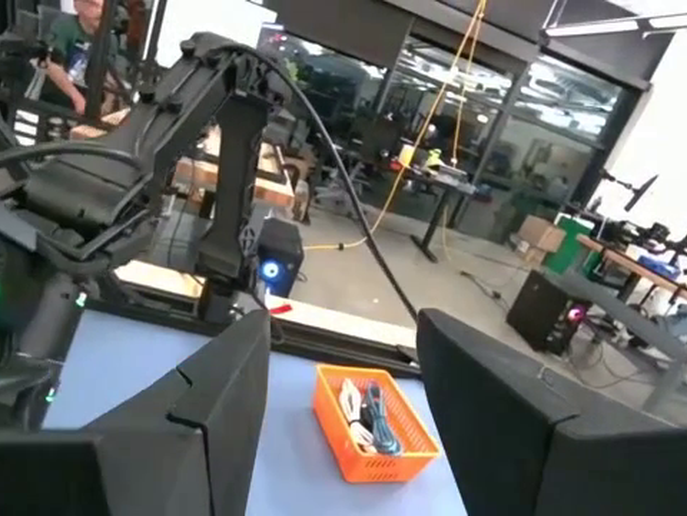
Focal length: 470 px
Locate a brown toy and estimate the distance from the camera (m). I can't answer that: there isn't a brown toy in the photo.
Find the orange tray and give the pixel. <374, 416>
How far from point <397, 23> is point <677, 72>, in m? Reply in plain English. As the crow flies, point <677, 72> to point <397, 23> is 2.83 m.
